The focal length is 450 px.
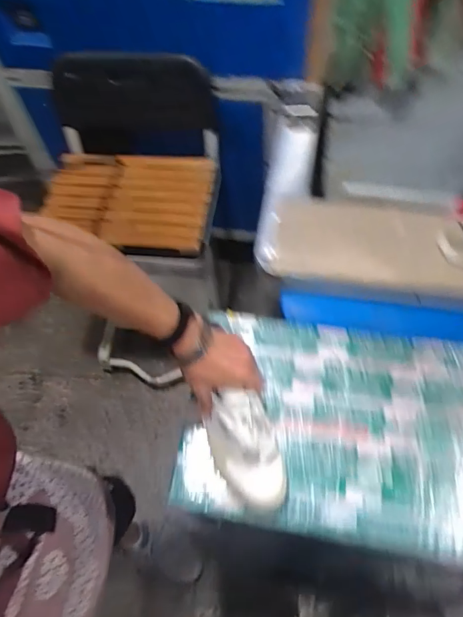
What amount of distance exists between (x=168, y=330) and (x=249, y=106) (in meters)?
0.73

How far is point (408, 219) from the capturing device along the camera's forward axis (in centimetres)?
79.2

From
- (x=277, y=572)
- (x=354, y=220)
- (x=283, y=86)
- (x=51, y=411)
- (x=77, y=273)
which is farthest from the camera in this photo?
(x=51, y=411)

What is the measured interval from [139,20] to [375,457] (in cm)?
98.8

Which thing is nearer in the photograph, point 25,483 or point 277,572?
point 25,483

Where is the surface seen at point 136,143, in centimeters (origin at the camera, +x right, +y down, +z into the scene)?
(-23.5, -40.9, 112.3)

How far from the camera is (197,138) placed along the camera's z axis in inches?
43.22

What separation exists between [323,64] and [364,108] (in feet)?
0.44

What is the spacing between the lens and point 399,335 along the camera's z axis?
781 millimetres

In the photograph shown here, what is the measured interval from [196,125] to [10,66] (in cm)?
45.0

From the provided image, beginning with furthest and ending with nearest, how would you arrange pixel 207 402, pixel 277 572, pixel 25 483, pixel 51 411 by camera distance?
pixel 51 411 > pixel 277 572 > pixel 207 402 > pixel 25 483

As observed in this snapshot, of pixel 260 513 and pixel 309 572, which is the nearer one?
pixel 260 513

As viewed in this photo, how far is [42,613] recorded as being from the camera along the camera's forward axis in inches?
21.34

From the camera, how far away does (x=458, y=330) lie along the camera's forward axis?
75.8cm

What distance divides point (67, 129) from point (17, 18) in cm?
24.2

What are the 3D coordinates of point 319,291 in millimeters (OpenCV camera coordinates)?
(153, -29, 785)

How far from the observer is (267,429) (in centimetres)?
62.0

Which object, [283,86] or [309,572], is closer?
[283,86]

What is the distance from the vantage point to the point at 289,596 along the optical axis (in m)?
1.16

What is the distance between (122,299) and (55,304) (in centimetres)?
116.1

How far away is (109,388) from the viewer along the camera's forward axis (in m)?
1.49

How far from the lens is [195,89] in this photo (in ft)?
3.37

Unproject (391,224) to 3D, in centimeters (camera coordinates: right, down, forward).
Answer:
(28.2, -14.8, 79.8)
